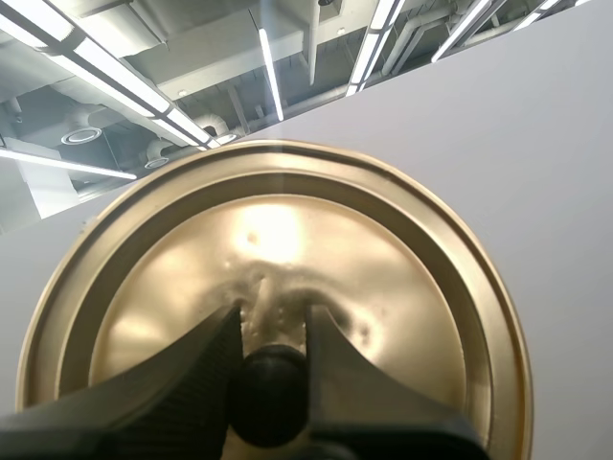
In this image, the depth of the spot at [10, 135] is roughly 230.0 cm.
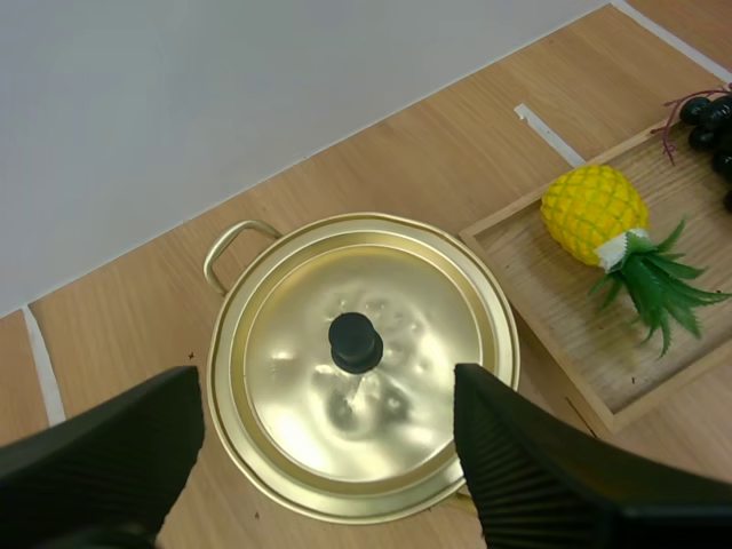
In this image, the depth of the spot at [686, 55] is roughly 40.4 cm.
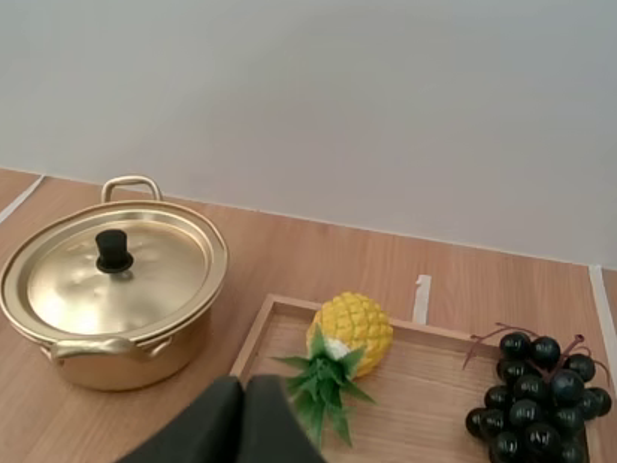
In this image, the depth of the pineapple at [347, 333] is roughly 40.7 cm.
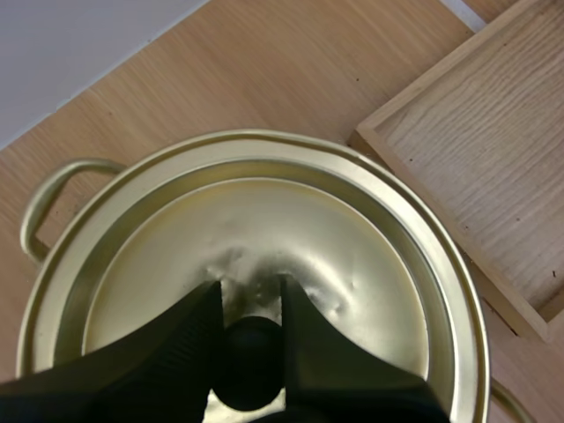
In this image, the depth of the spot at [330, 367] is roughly 6.5 cm.
